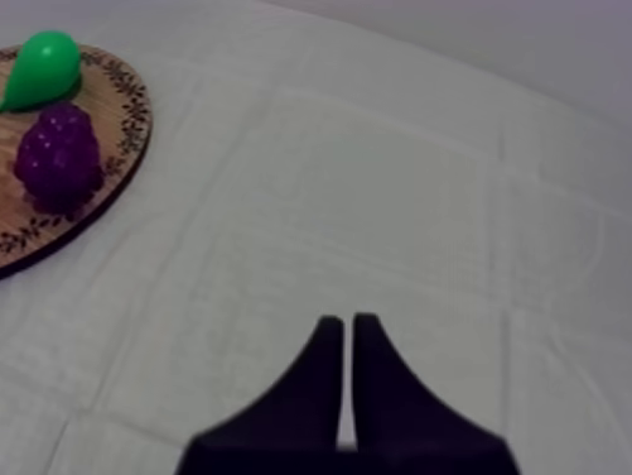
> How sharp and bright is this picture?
The picture is rather dim and looks soft and slightly blurry.
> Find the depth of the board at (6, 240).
Approx. 11.6 inches.
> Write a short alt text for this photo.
Toy food on a round board, beside an open gripper
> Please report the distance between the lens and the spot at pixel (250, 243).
Approx. 13.3 inches.
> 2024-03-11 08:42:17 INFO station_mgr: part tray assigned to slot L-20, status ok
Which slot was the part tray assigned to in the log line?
The part tray was assigned to slot L-20.
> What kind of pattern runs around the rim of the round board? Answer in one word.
Leafy
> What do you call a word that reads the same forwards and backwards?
A palindrome
